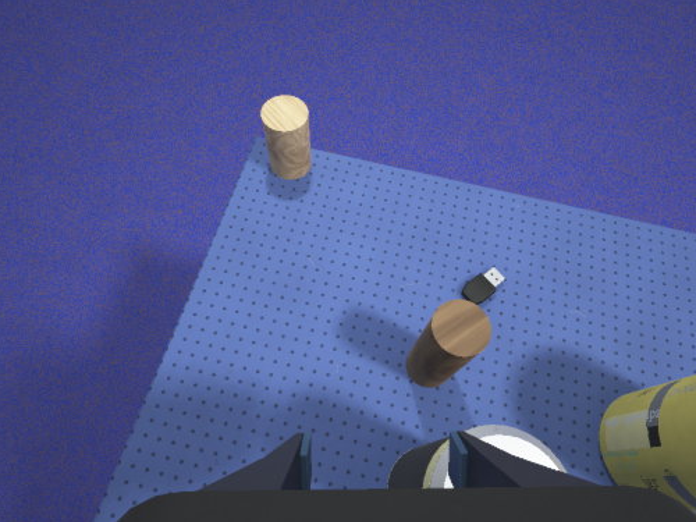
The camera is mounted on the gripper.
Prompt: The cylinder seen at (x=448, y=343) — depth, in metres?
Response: Somewhere near 0.222 metres.

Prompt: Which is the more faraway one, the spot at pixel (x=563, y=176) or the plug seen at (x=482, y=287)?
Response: The spot at pixel (x=563, y=176), I'd say.

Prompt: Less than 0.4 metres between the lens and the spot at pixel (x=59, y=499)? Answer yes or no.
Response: No

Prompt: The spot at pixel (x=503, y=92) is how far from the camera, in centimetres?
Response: 149.4 centimetres or so.

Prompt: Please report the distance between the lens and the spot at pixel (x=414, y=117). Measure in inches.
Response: Roughly 56.3 inches.

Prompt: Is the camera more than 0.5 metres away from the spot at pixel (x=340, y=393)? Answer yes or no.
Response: No

